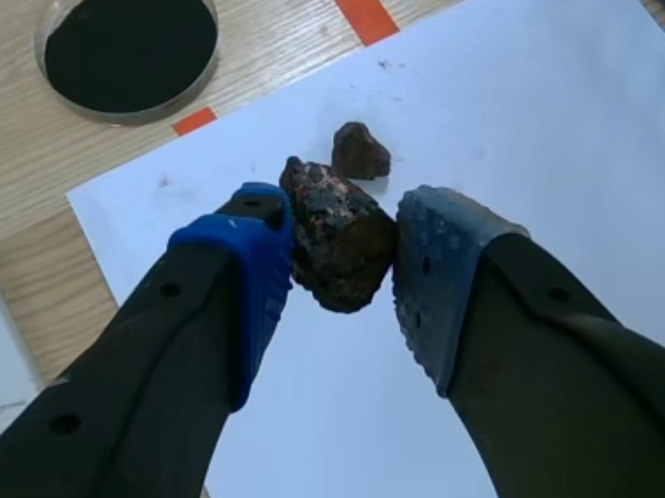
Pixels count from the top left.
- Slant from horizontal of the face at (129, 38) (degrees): 1
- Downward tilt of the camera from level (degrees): 73
